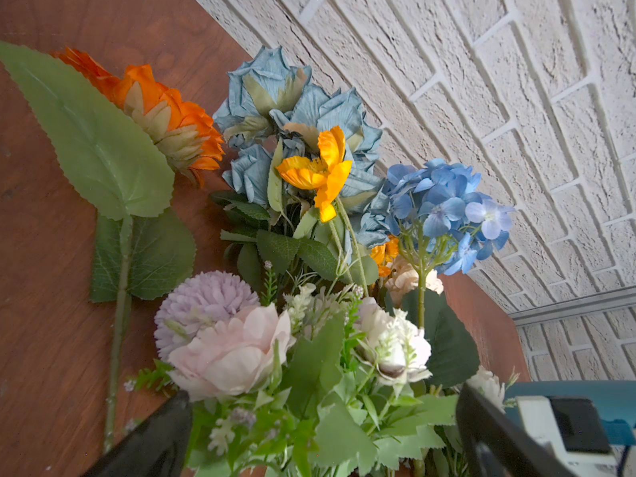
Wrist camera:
Horizontal direction for moving the white bloom at column 222, row 364 to the green stem at column 126, row 231? (left/right) -> left
Down or up: in the picture, where is the white bloom at column 222, row 364 compared with the green stem at column 126, row 231? -> down
